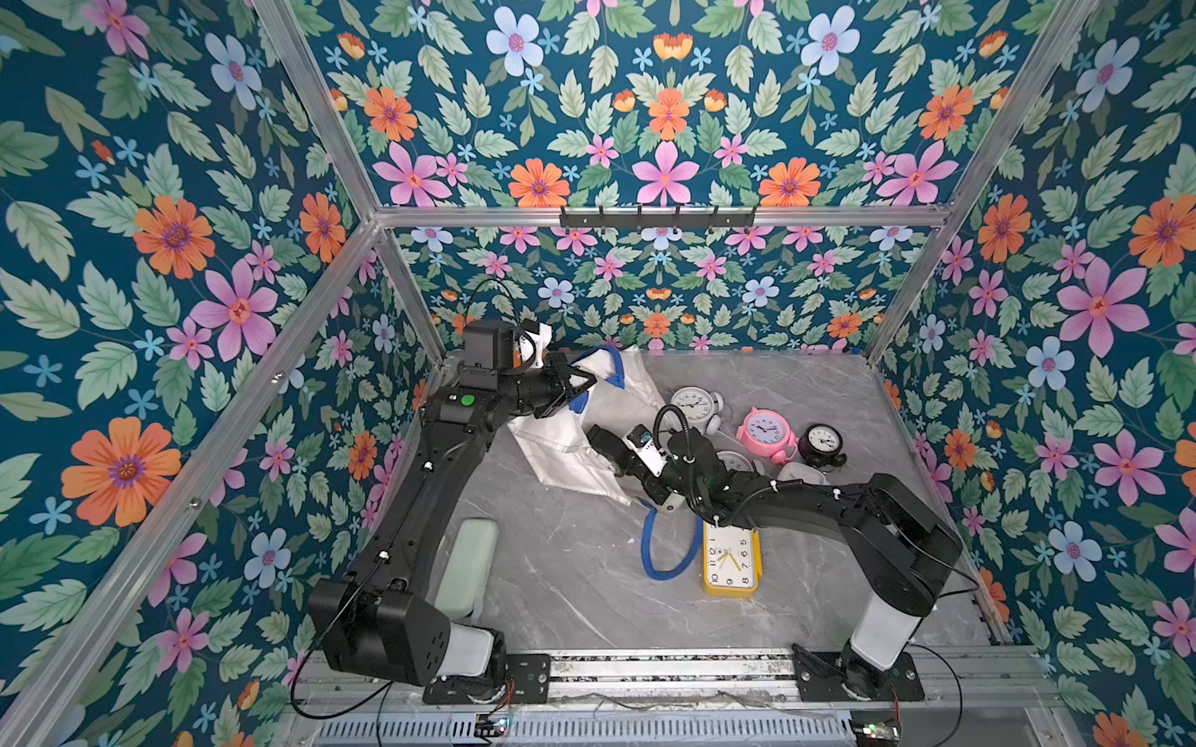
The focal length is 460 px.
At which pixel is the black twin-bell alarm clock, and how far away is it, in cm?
(818, 446), 100.7 cm
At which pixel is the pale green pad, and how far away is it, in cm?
(467, 571), 84.7 cm
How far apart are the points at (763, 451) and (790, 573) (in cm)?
26.6
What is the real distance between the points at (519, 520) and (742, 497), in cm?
50.3
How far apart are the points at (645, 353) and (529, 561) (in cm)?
62.3
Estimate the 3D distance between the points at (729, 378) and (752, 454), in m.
0.233
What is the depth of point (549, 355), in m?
0.656
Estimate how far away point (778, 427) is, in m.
1.049
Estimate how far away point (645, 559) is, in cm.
80.4
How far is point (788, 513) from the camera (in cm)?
59.1
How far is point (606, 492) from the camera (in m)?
0.811
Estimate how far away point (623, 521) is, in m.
0.938
